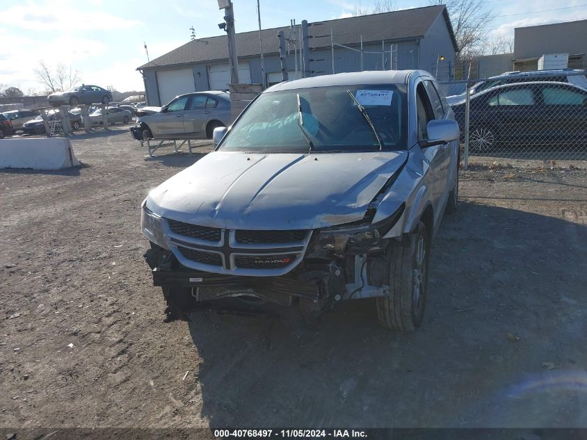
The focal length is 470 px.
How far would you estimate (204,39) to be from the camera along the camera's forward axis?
35.9 meters

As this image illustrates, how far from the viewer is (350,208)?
2.83 m

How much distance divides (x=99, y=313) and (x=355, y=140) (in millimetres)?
2682

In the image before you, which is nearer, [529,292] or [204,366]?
[204,366]

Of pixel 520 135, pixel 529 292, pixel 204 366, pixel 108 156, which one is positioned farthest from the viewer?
pixel 108 156

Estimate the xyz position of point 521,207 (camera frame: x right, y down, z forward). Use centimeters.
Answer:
(323, -18, 670)

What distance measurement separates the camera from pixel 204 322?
389cm

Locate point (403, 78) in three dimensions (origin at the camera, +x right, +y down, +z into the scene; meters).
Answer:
(1.01, -1.30, 4.35)

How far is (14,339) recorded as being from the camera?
3820 millimetres

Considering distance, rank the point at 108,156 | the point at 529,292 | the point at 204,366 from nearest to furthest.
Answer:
1. the point at 204,366
2. the point at 529,292
3. the point at 108,156

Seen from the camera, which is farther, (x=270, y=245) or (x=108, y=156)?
(x=108, y=156)

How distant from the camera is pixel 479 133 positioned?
1089 centimetres

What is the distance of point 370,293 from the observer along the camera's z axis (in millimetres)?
3023

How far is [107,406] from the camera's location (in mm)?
2946

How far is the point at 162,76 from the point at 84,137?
44.2 feet

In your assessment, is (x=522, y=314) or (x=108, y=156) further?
(x=108, y=156)

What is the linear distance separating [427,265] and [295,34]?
12159 millimetres

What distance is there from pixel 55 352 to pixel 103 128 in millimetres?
28270

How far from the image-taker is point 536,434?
2507 millimetres

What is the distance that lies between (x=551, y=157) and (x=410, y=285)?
8.68 meters

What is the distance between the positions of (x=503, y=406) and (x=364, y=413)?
80 centimetres

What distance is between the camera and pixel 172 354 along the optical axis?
3.48 m

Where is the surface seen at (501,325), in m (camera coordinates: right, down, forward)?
(1.58, 0.80, 3.57)
